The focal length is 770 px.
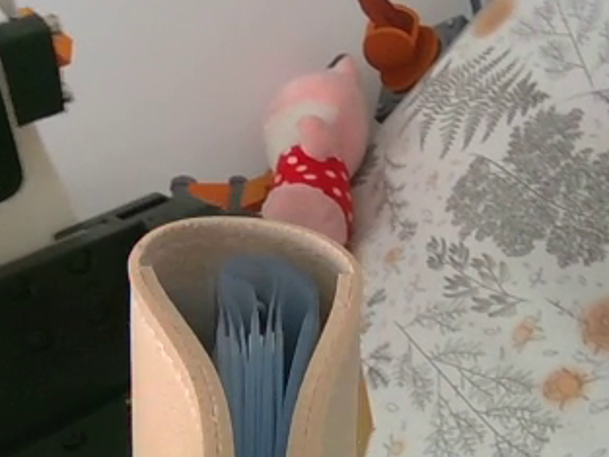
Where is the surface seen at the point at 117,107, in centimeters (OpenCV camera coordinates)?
(-16.7, -10.8, 68.0)

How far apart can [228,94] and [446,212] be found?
26.0 cm

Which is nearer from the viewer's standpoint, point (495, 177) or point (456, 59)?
point (495, 177)

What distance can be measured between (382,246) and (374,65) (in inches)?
9.06

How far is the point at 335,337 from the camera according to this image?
0.311ft

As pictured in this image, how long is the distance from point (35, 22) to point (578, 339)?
32.8 centimetres

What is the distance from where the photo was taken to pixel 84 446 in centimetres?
19.3

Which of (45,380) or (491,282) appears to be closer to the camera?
(45,380)

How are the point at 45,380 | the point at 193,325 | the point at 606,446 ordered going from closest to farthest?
the point at 193,325
the point at 45,380
the point at 606,446

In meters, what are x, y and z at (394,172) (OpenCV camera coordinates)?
(0.070, -0.045, 0.621)

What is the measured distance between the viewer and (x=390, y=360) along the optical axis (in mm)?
500

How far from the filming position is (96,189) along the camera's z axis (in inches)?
27.71

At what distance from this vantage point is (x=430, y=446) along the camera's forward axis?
432mm

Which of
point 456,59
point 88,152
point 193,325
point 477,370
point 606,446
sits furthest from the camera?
point 88,152

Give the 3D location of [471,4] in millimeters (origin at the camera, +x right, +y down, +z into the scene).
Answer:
(157, -211, 741)

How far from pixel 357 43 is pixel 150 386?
0.655 metres

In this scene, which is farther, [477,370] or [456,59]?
[456,59]

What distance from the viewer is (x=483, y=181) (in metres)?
0.530

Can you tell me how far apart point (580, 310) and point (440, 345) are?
0.092 m

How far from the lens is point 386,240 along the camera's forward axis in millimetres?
576

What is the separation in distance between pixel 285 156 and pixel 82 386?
448 mm

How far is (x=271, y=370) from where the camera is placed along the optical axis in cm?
9.7

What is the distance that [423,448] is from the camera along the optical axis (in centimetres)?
43.7
